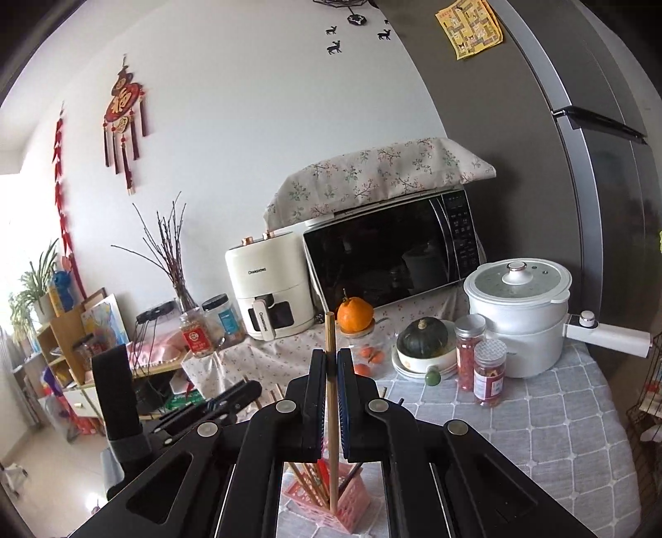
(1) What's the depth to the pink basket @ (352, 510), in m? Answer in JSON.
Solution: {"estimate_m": 0.234}
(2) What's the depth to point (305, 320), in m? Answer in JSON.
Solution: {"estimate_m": 0.732}
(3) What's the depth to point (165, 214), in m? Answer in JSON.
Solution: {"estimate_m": 0.851}
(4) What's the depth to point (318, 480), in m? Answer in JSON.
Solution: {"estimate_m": 0.248}
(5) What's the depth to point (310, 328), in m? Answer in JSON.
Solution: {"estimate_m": 0.742}
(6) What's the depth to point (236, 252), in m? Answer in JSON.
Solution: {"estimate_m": 0.665}
